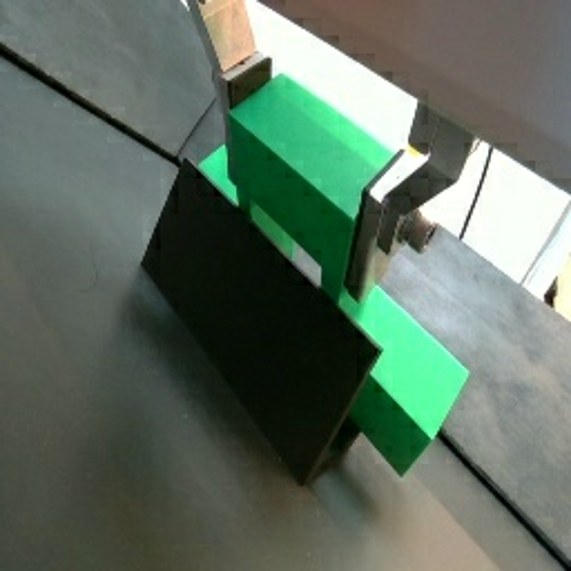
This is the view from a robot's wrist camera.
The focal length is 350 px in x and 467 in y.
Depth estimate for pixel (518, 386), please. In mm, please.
341 millimetres

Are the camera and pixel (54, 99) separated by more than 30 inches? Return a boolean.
false

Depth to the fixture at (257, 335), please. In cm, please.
14.7 centimetres

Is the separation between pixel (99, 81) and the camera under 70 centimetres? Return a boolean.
true

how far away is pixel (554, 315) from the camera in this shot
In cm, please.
38.9 centimetres

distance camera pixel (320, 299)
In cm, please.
13.4 centimetres

